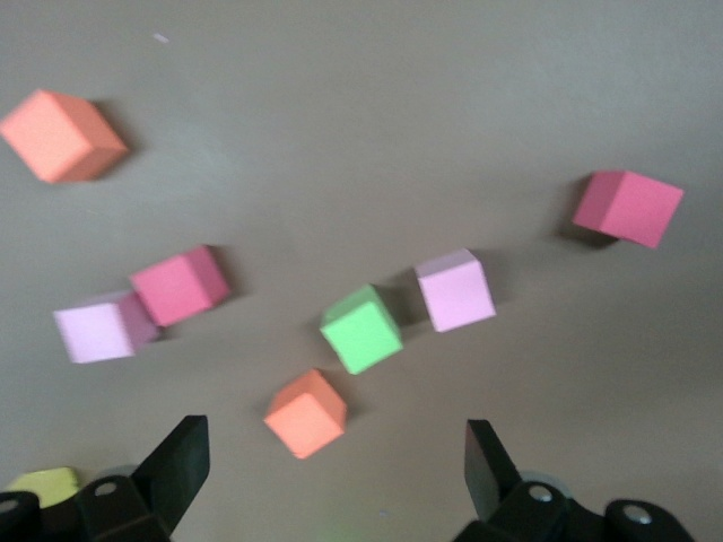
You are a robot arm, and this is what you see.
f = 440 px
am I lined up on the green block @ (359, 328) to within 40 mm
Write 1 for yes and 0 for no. 1
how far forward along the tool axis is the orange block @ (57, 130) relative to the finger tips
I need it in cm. 24.9 cm
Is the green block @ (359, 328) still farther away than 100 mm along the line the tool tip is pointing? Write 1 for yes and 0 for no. 1
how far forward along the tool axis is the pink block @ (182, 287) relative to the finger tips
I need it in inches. 10.9 in
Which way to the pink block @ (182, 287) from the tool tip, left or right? Left
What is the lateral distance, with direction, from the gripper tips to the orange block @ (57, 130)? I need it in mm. 272 mm to the left
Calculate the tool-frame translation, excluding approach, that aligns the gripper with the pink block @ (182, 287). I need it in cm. 17.3 cm to the left / 2.6 cm up
